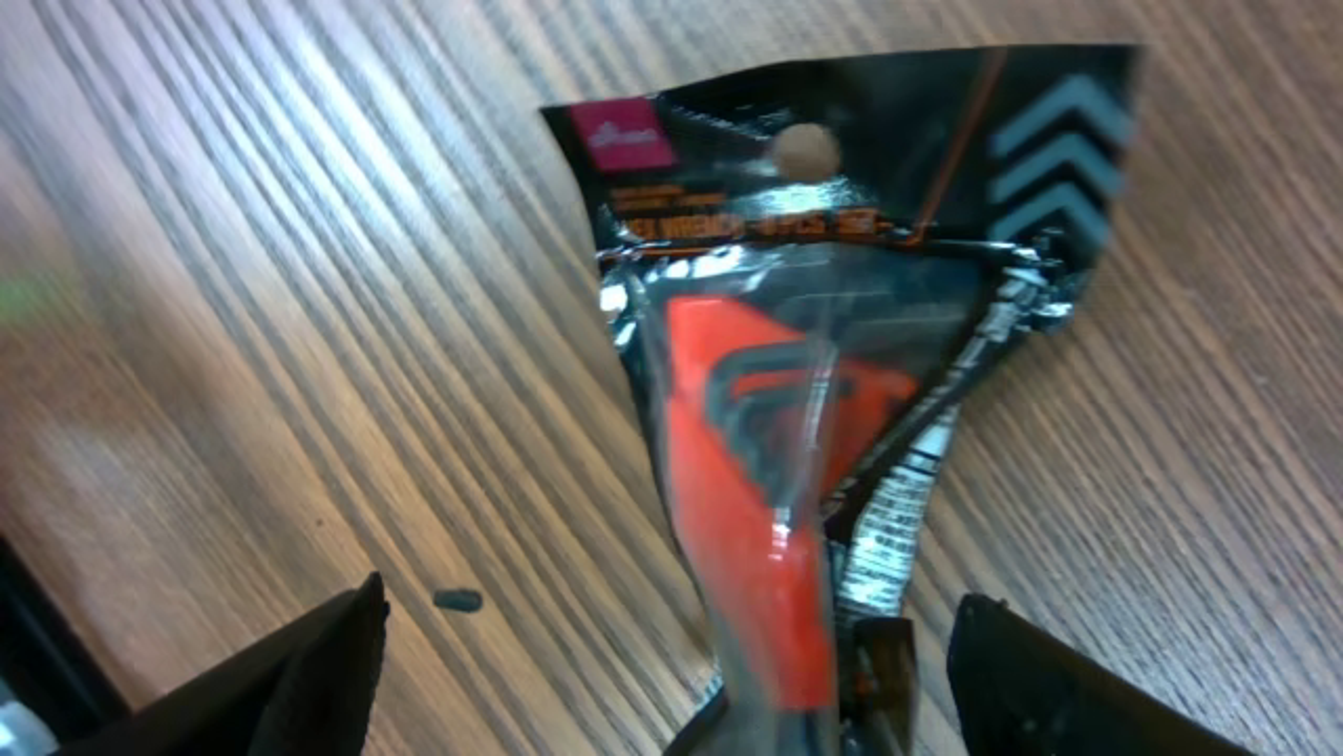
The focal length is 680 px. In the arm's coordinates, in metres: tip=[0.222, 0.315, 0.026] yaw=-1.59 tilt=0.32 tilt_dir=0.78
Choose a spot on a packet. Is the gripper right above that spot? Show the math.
Packet: at (846, 202)
Spot straight below the gripper: (713, 514)
Error right in the picture ≈ 0.021 m
Error up in the picture ≈ 0.057 m
Picture right, in the arm's axes = (cos(yaw), sin(yaw)) = (cos(-1.59), sin(-1.59)) = (-0.019, -1.000)
Picture up, in the arm's axes = (-sin(yaw), cos(yaw)) = (1.000, -0.019)
Move = error right × picture right + error up × picture up = 0.021 × (-0.019, -1.000) + 0.057 × (1.000, -0.019) = (0.057, -0.022) m
New position = tip + move = (0.222, 0.315) + (0.057, -0.022) = (0.279, 0.293) m
Length of the move = √(0.057² + (-0.022)²) = 0.061 m
Lined up (within 0.02 m)? 0.061 ≥ 0.02, so no
